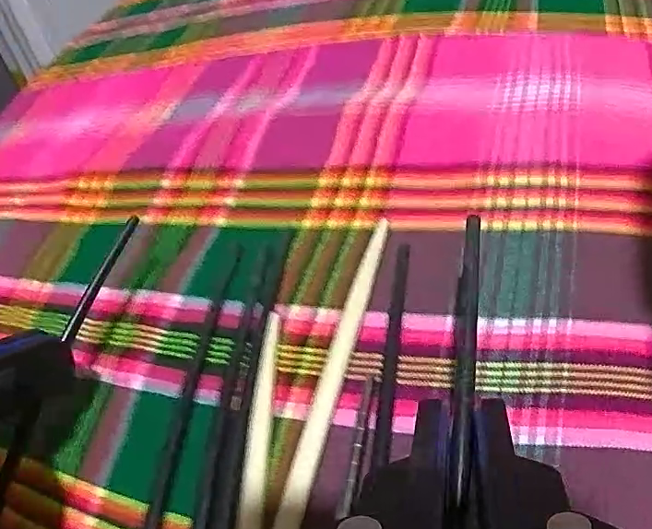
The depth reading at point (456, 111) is 23.4 cm.
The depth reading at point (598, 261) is 16.7 cm.
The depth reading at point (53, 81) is 40.6 cm.
